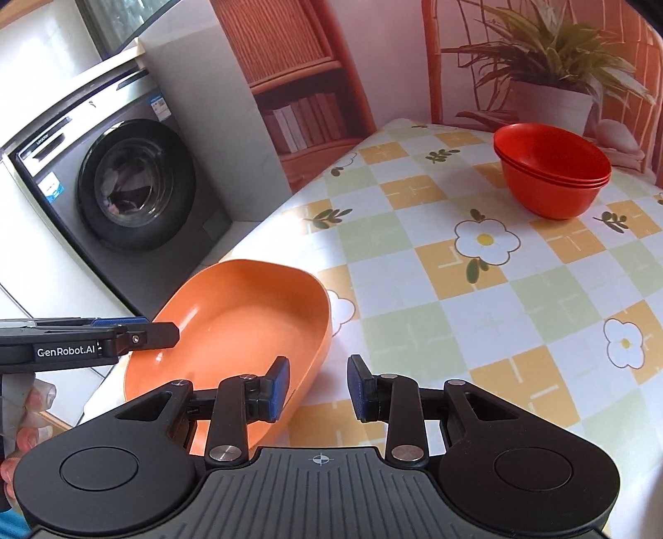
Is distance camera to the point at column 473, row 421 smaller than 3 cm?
no
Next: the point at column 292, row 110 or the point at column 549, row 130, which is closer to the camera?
the point at column 549, row 130
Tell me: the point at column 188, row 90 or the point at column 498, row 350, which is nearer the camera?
the point at column 498, row 350
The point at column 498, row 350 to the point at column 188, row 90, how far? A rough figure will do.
around 127 cm
